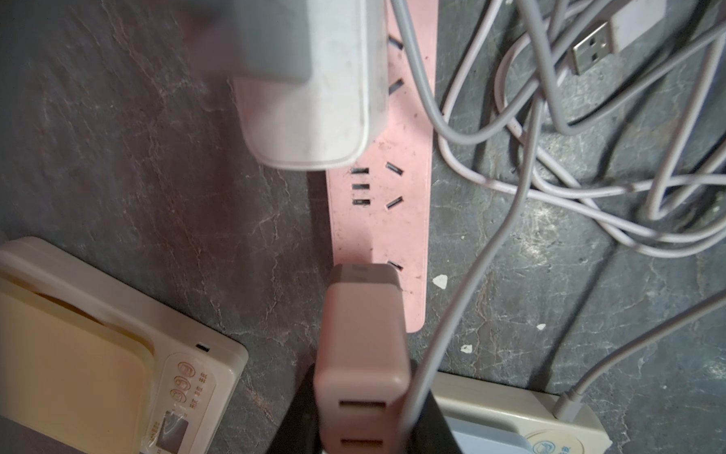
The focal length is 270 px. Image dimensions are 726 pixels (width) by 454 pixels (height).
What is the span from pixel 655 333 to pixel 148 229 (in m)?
0.274

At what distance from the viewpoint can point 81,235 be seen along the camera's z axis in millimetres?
180

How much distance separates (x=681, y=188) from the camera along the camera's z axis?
0.125m

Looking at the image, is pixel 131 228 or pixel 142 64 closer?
pixel 142 64

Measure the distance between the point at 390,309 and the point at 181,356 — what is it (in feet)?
0.553

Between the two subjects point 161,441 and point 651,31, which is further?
point 161,441

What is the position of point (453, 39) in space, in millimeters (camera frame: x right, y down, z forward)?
(39, -75, 116)

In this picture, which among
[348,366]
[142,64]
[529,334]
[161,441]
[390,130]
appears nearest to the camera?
[348,366]

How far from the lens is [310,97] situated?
0.049 meters

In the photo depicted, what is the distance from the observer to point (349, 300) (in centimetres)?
8.9

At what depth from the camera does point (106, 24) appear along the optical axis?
0.432 ft

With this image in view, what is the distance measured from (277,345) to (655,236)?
222 millimetres

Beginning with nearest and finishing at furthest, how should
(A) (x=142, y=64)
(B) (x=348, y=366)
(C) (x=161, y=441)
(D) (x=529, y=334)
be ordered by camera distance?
(B) (x=348, y=366) < (A) (x=142, y=64) < (D) (x=529, y=334) < (C) (x=161, y=441)

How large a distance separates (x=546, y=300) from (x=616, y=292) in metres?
0.035

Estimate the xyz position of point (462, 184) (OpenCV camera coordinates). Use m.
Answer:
(0.050, -0.020, 0.138)

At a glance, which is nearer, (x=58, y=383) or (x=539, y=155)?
(x=539, y=155)

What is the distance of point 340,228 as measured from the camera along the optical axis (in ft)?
0.406

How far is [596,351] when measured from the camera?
16.2 centimetres

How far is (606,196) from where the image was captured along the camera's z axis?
132 mm

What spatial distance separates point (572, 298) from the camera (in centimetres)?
15.2

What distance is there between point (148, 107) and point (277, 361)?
0.168 m

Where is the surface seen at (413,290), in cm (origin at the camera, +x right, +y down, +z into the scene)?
(2.4, 2.8, 13.1)

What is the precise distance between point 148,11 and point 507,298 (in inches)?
9.05
